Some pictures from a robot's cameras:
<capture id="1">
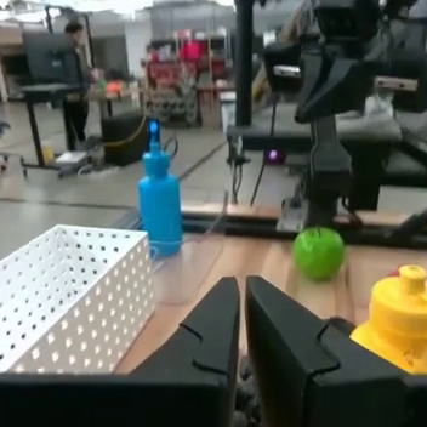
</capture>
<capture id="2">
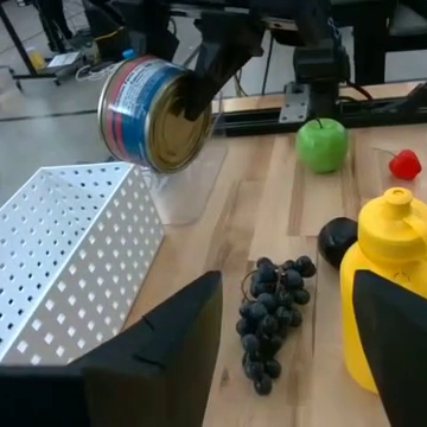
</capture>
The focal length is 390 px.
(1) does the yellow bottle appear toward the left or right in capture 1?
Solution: right
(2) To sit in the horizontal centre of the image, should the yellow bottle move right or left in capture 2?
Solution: left
